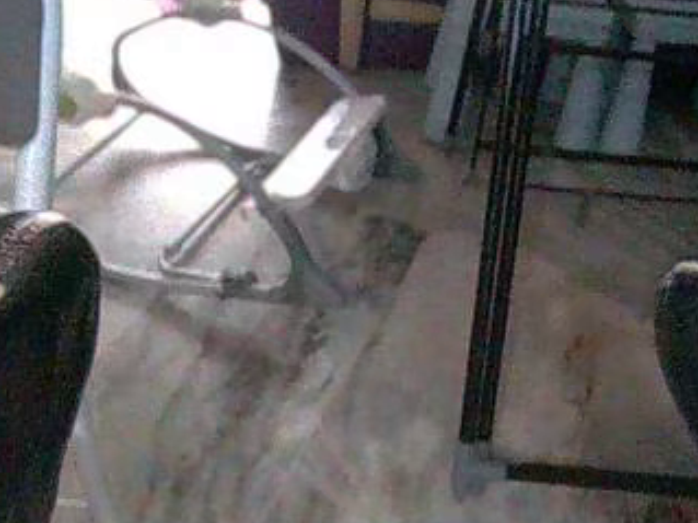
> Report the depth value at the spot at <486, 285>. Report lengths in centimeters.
Maybe 91.6 centimeters.
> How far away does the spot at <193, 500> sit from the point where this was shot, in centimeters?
Maybe 94.1 centimeters.
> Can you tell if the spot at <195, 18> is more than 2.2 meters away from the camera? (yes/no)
No
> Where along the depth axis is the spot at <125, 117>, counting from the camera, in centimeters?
Approximately 153.4 centimeters.
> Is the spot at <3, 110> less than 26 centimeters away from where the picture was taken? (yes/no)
No
